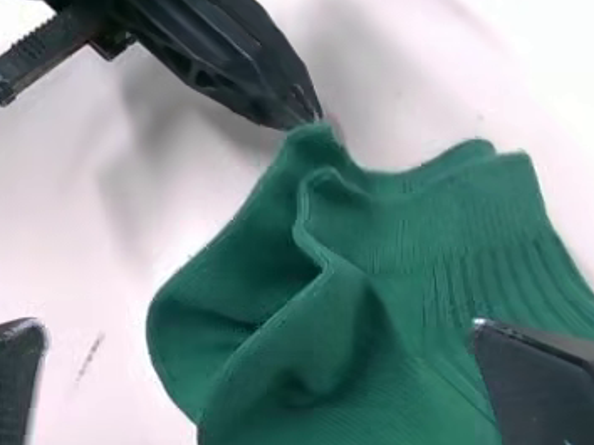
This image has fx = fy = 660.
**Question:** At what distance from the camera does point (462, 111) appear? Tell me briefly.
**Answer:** In camera coordinates, point (462, 111) has a depth of 239 millimetres.

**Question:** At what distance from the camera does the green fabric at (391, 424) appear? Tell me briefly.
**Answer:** In camera coordinates, the green fabric at (391, 424) has a depth of 155 millimetres.

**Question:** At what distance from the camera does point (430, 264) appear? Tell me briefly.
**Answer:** In camera coordinates, point (430, 264) has a depth of 182 millimetres.

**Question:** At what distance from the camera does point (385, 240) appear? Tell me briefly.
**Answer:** In camera coordinates, point (385, 240) has a depth of 189 millimetres.

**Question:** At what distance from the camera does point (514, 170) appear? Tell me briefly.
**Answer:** In camera coordinates, point (514, 170) has a depth of 198 millimetres.

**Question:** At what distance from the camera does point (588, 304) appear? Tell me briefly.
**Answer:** In camera coordinates, point (588, 304) has a depth of 169 millimetres.

